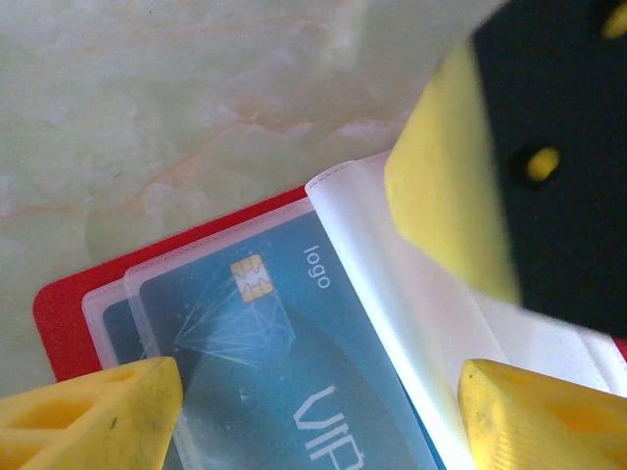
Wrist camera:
i need the depth for the spot at (272, 117)
A rough figure will do. Say it as you would aloud.
Twelve centimetres
What's the depth to the spot at (168, 314)? A rough figure will do. Say it as you would aloud.
Ten centimetres
What's the depth to the spot at (229, 360)? A rough figure will do. Say it as you would aloud.
Ten centimetres
